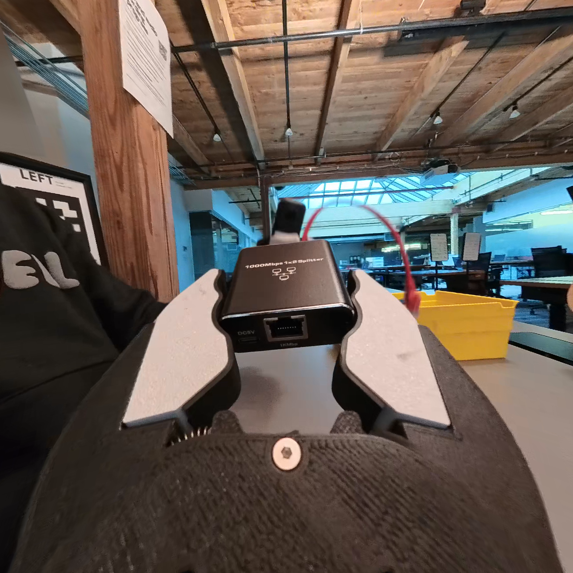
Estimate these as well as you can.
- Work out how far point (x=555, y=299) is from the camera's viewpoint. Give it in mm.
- 1704 mm
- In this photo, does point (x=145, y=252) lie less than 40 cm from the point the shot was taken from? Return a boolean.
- false
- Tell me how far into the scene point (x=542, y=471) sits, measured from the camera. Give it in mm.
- 197 mm
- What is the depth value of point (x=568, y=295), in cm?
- 36.8 cm
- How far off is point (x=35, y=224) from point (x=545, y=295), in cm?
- 263.9 cm
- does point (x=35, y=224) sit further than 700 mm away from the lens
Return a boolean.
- false
